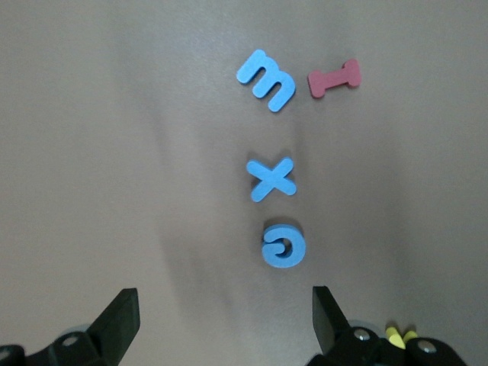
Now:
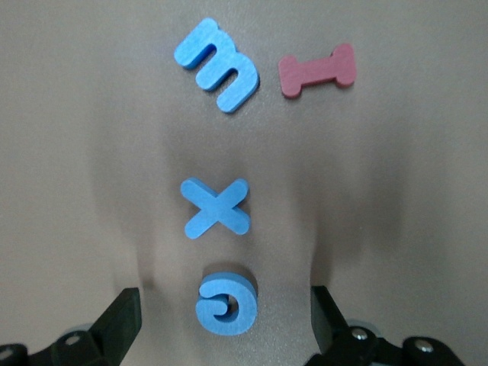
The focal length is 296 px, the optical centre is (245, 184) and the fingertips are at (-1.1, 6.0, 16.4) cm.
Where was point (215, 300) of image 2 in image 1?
[275, 243]
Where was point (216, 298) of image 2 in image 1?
[276, 242]
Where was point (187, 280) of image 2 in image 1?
[254, 232]
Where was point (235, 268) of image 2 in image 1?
[288, 219]
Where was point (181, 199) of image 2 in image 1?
[247, 175]
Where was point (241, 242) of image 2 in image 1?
[290, 201]
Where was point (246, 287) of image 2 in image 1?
[297, 232]
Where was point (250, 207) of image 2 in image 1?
[295, 175]
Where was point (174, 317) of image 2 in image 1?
[246, 259]
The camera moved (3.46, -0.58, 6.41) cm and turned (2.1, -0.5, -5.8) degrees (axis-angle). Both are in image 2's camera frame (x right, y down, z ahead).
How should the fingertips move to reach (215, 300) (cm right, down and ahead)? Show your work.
Match in image 1: (275, 243)
Lens distortion: small
Without the rotation = (275, 243) rotated by (-2.1, 0.5, 5.8) degrees = (271, 257)
Parallax in x = 271 − 215 = 56 px
Pixels from centre = 271 − 245 = 26 px
Depth = (focal length × move right − pixels from centre × move ahead) ÷ parallax = (296 × 3.46 − 26 × 6.41) ÷ 56 = (1024.16 − 166.66) ÷ 56 = 857.5 ÷ 56 = 15.3 cm
Right of the camera = (x − centre x) × depth ÷ focal length = (215 − 245) × 15.3 ÷ 296 = -1.6 cm
Down from the camera = (y − centre y) × depth ÷ focal length = (300 − 184) × 15.3 ÷ 296 = 6.0 cm
Offset = (right, down, depth) − fingertips = (-1.6, 6.0, 15.3) − (-1.1, 6.0, 16.4) = (-0.5, 0.0, -1.1) cm
Would the fingertips close on that exact spot? yes
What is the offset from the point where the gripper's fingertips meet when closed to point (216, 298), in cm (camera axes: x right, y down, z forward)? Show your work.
Match in image 1: (276, 242)
Lens distortion: small
Without the rotation = (276, 242) rotated by (-2.1, 0.5, 5.8) degrees = (272, 256)
Parallax in x = 272 − 216 = 56 px
Pixels from centre = 272 − 245 = 27 px
Depth = (focal length × move right − pixels from centre × move ahead) ÷ parallax = (296 × 3.46 − 27 × 6.41) ÷ 56 = (1024.16 − 173.07) ÷ 56 = 851.09 ÷ 56 = 15.2 cm
Right of the camera = (x − centre x) × depth ÷ focal length = (216 − 245) × 15.2 ÷ 296 = -1.5 cm
Down from the camera = (y − centre y) × depth ÷ focal length = (298 − 184) × 15.2 ÷ 296 = 5.9 cm
Offset = (right, down, depth) − fingertips = (-1.5, 5.9, 15.2) − (-1.1, 6.0, 16.4) = (-0.4, -0.1, -1.2) cm
Would the fingertips close on that exact spot? yes
